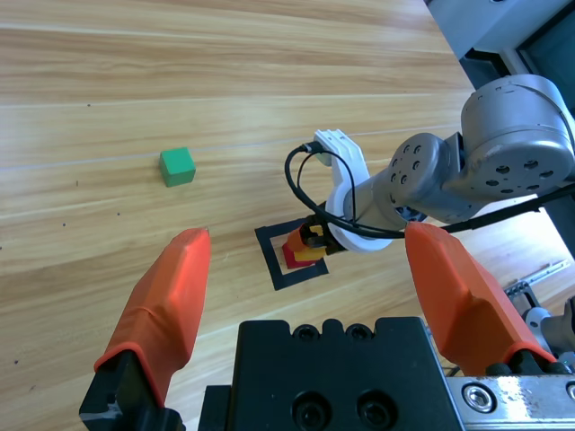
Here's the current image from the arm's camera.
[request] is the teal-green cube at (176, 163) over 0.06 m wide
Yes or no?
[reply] no
